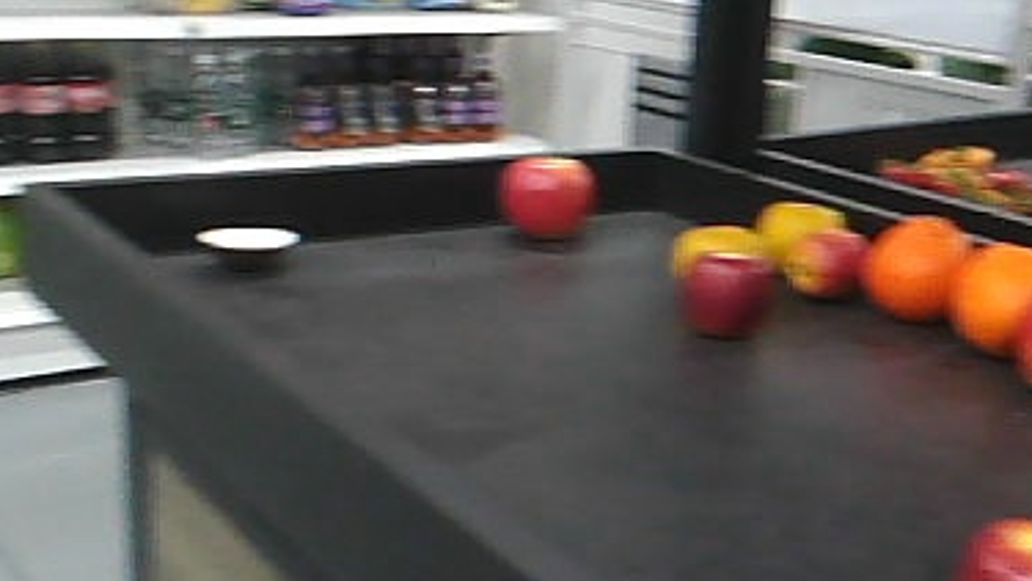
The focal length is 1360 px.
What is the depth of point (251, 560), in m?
0.949
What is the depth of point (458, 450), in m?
0.846
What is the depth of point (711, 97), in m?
1.446
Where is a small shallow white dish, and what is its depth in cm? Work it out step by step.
Pixel: (240, 246)
Opposite edges: (207, 249), (290, 249)
Size in the image = 290 - 207 = 83 px
True size ≈ 6.2 cm
Distance from the camera = focal length × true size / size in the image = 1360 × 6.2 / 83 = 101.6 cm
